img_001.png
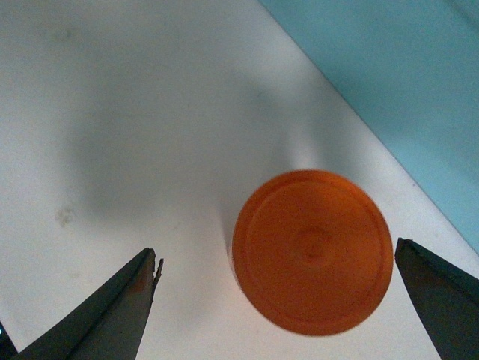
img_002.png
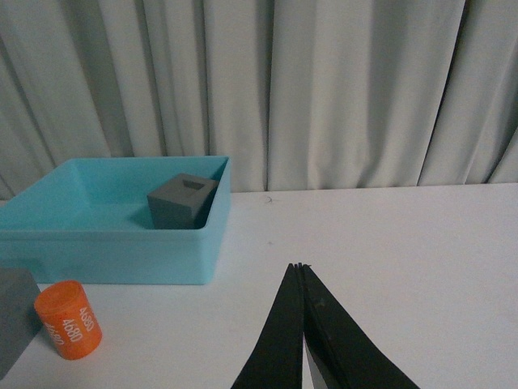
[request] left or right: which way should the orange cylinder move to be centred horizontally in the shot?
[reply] right
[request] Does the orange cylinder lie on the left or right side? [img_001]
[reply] right
